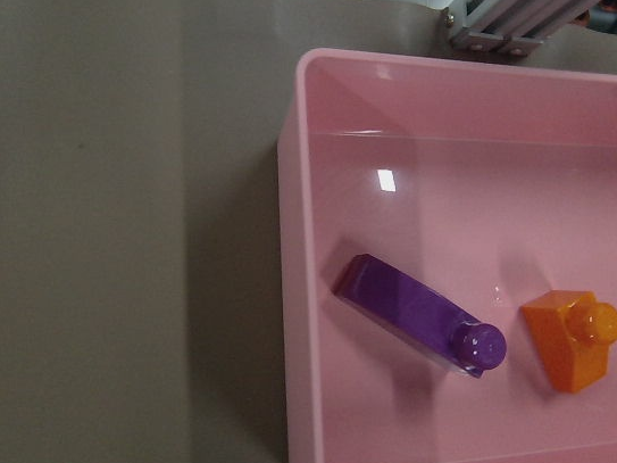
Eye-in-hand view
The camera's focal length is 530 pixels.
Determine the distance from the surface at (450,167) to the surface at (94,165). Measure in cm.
23.7
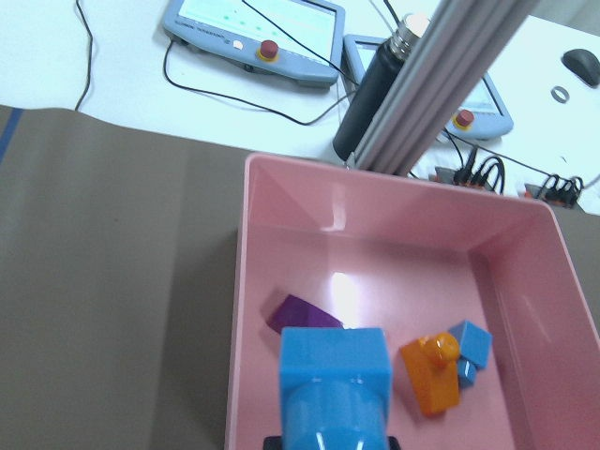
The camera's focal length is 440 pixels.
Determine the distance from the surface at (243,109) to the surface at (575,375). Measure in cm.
56.0
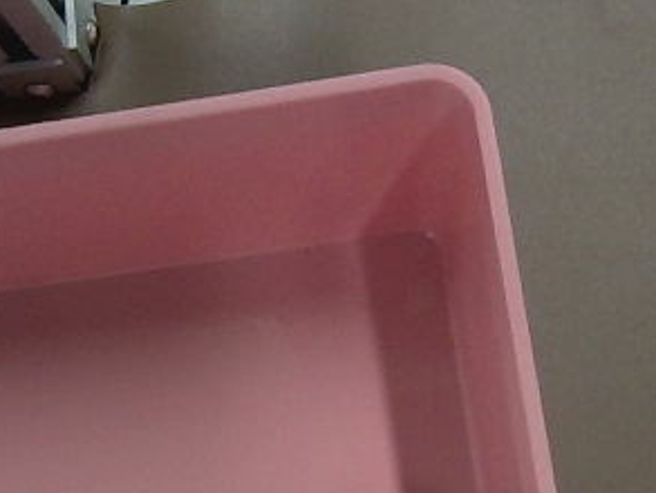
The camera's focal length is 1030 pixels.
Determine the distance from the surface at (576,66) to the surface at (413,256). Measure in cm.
8.8
